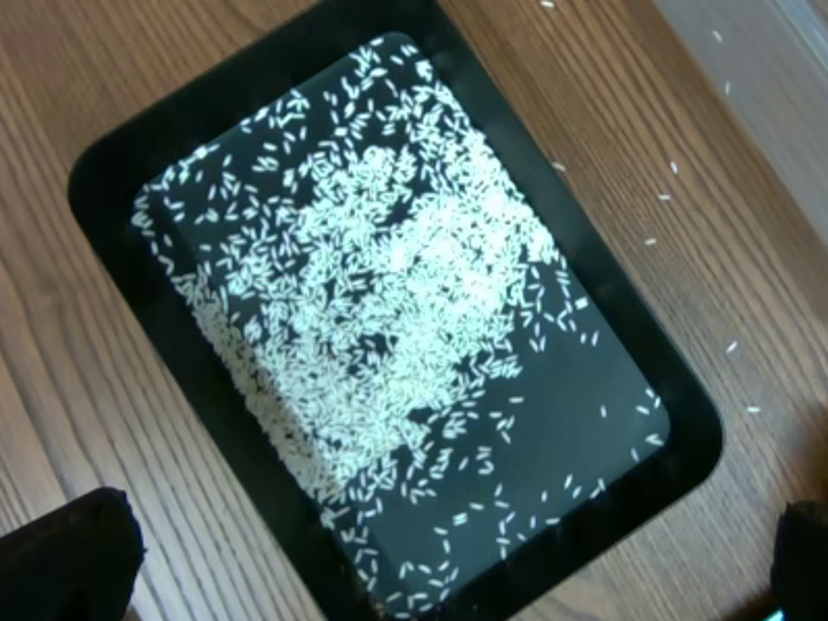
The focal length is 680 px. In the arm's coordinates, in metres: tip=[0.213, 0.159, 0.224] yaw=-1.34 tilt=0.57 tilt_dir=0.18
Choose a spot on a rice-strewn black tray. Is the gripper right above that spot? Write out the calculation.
Rice-strewn black tray: at (615, 368)
Going straight down, the gripper lands at: (439, 411)
Error right in the picture ≈ 0.085 m
Error up in the picture ≈ 0.021 m
Picture right, in the arm's axes = (cos(yaw), sin(yaw)) = (cos(-1.34), sin(-1.34)) = (0.229, -0.973)
Picture up, in the arm's axes = (-sin(yaw), cos(yaw)) = (0.973, 0.229)
Move = error right × picture right + error up × picture up = 0.085 × (0.229, -0.973) + 0.021 × (0.973, 0.229) = (0.040, -0.078) m
Goal = tip + move = (0.213, 0.159) + (0.040, -0.078) = (0.253, 0.081) m
Distance to move = √(0.040² + (-0.078)²) = 0.088 m
Lined up (within 0.02 m)? 0.088 ≥ 0.02, so no
